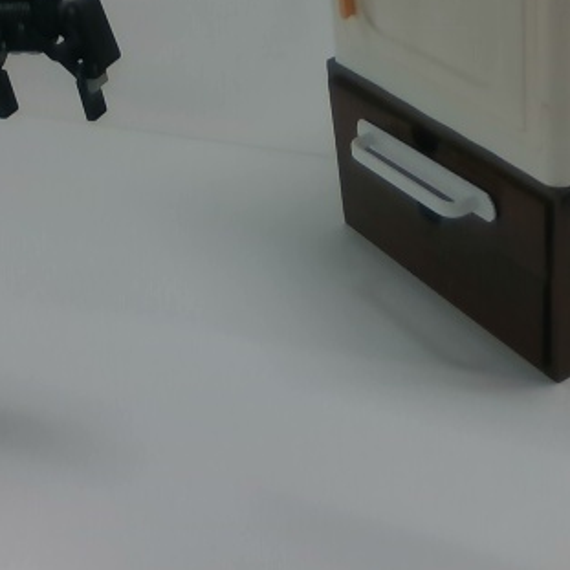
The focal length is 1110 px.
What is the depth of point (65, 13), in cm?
86.7
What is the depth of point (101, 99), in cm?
90.6
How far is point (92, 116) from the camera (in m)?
0.904
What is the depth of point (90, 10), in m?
0.862
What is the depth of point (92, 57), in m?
0.869
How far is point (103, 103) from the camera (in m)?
0.905
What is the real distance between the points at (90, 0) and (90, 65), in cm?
5.0
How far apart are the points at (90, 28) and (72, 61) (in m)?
0.035
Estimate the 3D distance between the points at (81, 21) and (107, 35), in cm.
2.9
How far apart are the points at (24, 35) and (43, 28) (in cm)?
1.6
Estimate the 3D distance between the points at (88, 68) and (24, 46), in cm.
5.7
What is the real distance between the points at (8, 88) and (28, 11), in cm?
9.9
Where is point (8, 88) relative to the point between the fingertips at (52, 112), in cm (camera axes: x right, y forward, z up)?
-4.0, 1.4, 2.2
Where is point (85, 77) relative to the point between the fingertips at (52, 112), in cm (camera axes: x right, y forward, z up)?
3.5, -4.6, 2.4
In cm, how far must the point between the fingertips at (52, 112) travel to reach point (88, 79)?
6.4
